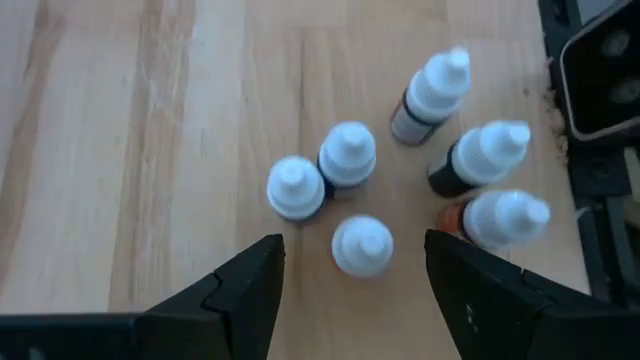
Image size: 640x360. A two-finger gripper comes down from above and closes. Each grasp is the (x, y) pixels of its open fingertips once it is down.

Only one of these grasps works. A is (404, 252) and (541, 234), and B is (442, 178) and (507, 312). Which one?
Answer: A

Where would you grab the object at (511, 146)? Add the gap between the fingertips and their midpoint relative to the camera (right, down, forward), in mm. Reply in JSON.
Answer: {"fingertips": [[400, 203], [528, 185]], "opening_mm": 47, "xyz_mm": [50, 4, 113]}

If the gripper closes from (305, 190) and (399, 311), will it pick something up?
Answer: No

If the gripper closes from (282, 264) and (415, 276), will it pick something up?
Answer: Yes

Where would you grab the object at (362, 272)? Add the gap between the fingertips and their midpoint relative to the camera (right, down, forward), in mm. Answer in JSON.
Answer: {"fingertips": [[350, 209], [356, 293]], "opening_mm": 29, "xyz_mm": [11, 23, 112]}

